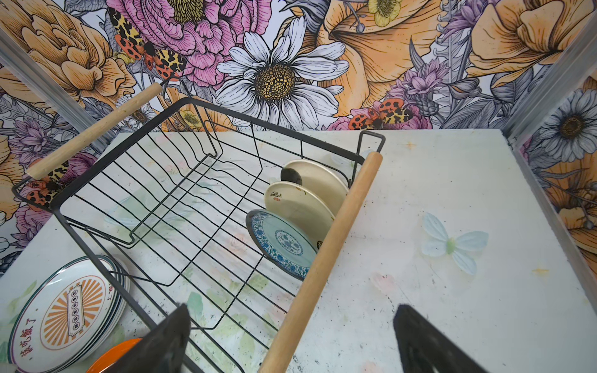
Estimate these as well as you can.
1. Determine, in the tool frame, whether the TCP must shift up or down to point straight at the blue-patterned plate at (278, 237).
down
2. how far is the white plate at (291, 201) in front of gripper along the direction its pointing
9 in
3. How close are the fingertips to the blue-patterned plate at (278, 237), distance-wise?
10 in
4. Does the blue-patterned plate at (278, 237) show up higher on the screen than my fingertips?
yes
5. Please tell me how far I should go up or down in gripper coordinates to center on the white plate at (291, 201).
3 in down
